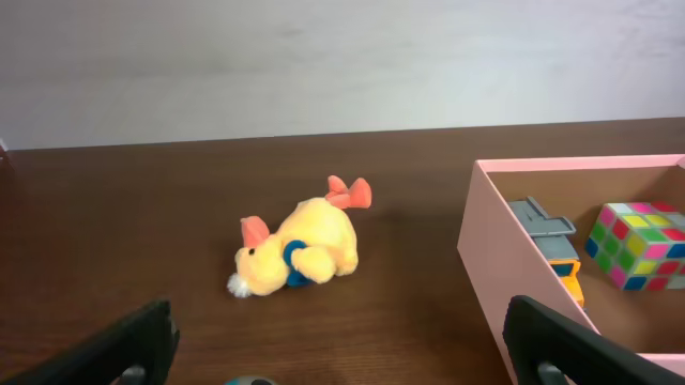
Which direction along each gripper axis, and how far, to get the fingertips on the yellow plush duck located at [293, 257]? 0.043 meters left, then 0.107 meters down, then 0.171 meters forward.
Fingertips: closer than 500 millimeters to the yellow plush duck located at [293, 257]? Yes.
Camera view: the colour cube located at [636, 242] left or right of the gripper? Right.
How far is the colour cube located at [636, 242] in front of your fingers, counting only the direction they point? 0.174 meters.
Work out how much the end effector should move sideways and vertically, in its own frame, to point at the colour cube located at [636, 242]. 0.248 meters right, then 0.094 meters down.
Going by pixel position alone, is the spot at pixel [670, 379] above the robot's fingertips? No.
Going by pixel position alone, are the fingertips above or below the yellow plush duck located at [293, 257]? Below.
